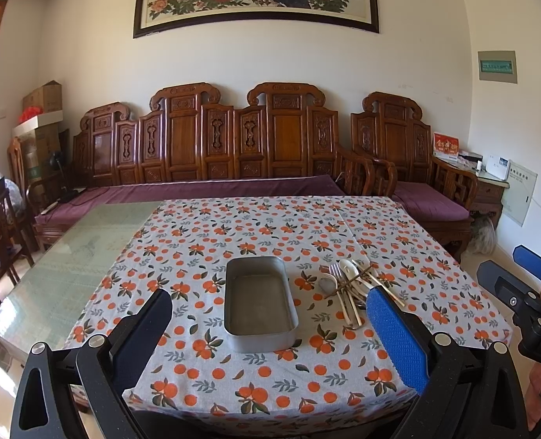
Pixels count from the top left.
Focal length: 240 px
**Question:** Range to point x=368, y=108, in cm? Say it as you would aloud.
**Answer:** one hundred fifty centimetres

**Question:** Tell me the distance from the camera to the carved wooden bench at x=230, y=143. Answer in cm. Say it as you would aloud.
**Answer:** one hundred fifty-four centimetres

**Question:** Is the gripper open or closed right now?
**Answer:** The gripper is open.

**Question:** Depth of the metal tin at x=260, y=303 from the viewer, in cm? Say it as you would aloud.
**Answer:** forty-seven centimetres

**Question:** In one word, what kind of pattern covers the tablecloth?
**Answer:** Floral

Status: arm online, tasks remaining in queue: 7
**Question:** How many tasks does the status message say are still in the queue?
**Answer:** 7 tasks

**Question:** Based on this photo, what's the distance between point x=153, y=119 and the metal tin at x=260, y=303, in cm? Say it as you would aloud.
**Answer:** one hundred fifty-seven centimetres

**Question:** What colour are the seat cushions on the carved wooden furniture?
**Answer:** The seat cushions are purple.

